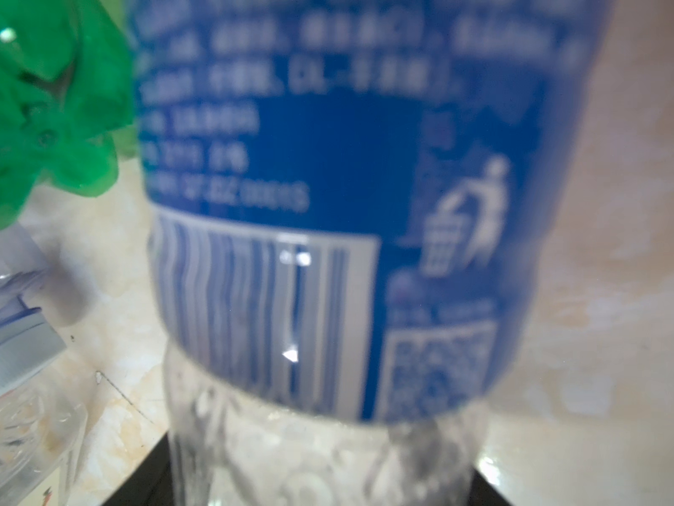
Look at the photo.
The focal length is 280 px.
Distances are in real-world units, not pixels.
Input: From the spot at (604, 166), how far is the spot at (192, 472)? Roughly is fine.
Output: 5 inches
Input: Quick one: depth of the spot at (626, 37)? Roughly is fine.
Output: 3 inches
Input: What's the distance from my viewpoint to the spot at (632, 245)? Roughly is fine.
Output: 3 inches
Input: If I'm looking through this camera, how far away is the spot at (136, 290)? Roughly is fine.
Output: 4 inches
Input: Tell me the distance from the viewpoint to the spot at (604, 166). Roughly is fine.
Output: 3 inches
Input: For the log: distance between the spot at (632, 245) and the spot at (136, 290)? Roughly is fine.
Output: 6 inches
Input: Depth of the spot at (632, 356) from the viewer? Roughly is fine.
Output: 4 inches
